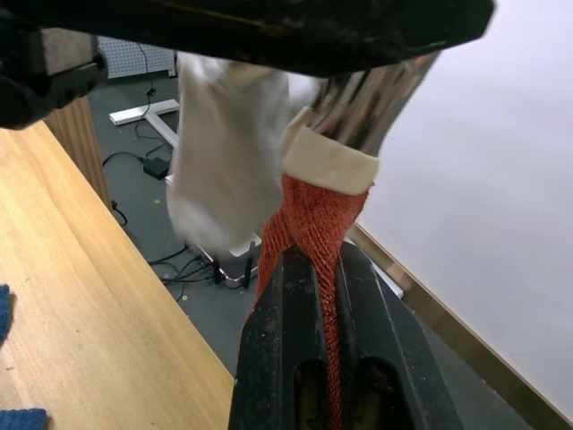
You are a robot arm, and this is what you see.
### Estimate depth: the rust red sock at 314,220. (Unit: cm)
About 7.6 centimeters

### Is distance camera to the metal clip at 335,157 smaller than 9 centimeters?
Yes

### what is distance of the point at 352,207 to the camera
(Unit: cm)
About 7.8 centimeters

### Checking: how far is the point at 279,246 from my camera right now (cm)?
About 8.3 centimeters

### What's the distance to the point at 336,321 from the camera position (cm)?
About 6.7 centimeters

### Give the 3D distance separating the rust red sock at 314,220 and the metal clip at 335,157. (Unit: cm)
About 1.4 centimeters

